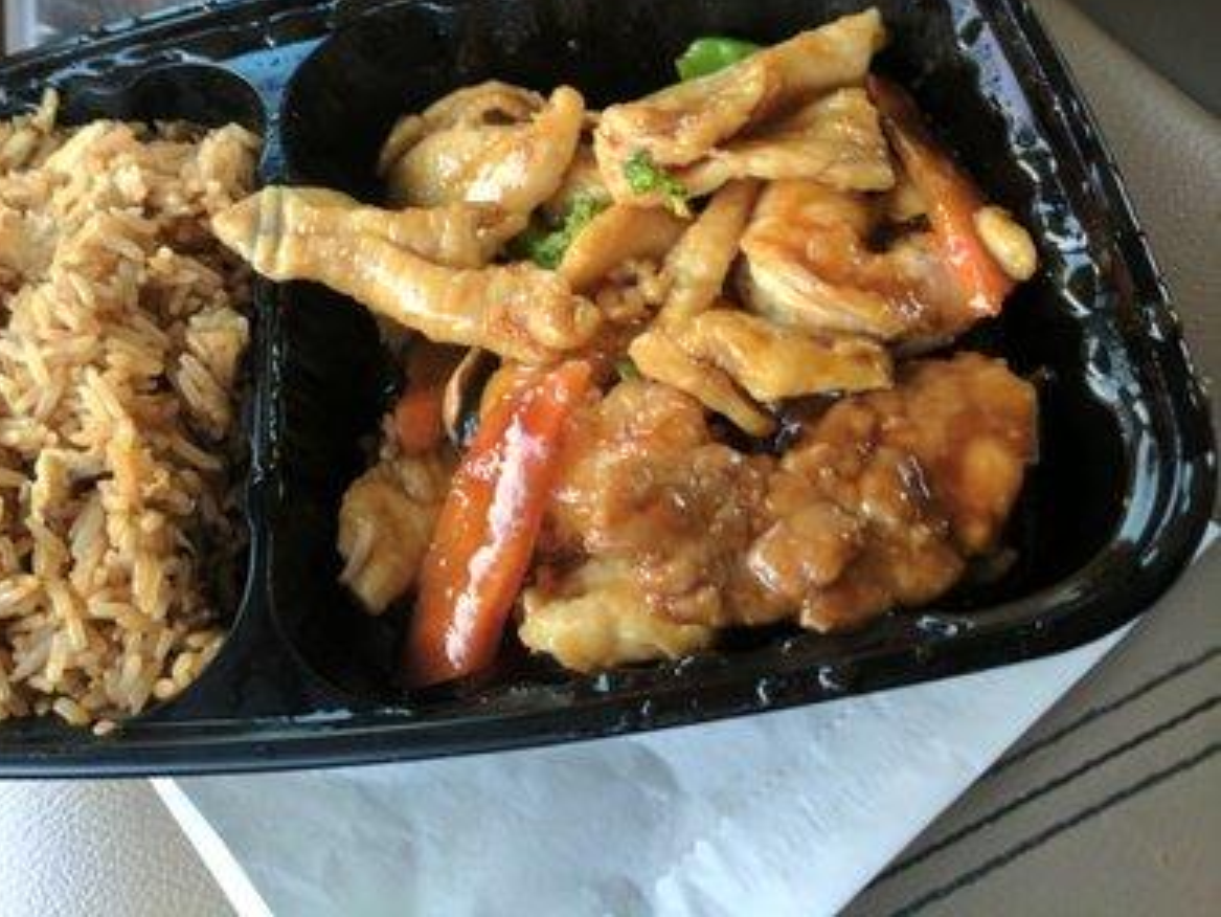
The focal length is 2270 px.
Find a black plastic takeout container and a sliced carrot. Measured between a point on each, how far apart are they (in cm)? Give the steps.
Black plastic takeout container: pixel (331, 347), depth ~ 37.2 cm
Sliced carrot: pixel (491, 529), depth ~ 34.1 cm
Gap across the image ~ 3.6 cm
Depth gap = 37.2 - 34.1 = 3.1 cm
Total distance = sqrt(gap across the image**2 + depth gap**2) = sqrt(3.6**2 + 3.1**2) = 4.8 cm
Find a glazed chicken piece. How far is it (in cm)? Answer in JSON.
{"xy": [792, 507], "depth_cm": 32.5}
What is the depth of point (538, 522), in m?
0.339
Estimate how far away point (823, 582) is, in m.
0.318
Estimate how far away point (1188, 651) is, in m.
0.353
